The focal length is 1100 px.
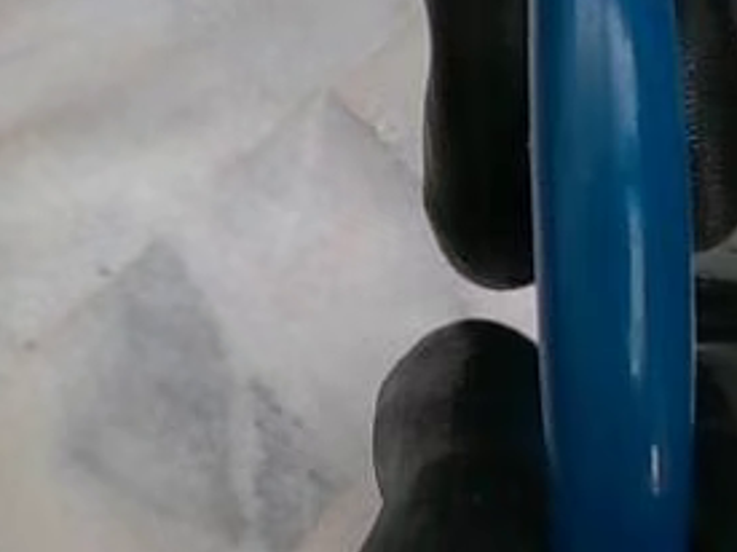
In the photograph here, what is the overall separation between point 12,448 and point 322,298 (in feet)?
0.844

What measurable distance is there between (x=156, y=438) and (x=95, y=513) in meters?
0.070

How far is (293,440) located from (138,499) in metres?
0.122

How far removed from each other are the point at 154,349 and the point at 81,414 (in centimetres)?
7.2

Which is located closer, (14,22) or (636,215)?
(636,215)

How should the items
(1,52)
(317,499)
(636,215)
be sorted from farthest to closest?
(1,52), (317,499), (636,215)

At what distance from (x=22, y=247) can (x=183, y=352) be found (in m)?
0.153

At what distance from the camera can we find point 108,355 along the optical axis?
86.0 cm

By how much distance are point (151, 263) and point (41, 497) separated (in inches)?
7.60

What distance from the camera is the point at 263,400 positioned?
33.05 inches

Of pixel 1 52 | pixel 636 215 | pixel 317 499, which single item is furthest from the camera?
pixel 1 52

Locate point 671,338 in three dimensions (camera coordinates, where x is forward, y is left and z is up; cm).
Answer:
(6.5, -1.8, -0.4)

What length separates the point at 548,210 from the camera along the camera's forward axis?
0.222 ft

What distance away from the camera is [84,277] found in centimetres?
87.7

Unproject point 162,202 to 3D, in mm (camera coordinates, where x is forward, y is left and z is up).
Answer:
(886, 160, 57)

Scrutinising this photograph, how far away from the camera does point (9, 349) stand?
868 mm

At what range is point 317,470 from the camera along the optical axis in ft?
2.698

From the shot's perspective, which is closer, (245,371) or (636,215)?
(636,215)

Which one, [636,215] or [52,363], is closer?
[636,215]

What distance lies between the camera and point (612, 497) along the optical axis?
2.50 inches

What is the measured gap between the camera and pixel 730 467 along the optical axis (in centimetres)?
6.8

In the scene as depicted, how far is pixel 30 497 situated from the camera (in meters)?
0.838

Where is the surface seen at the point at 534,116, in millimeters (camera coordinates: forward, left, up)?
(70, -11, 10)
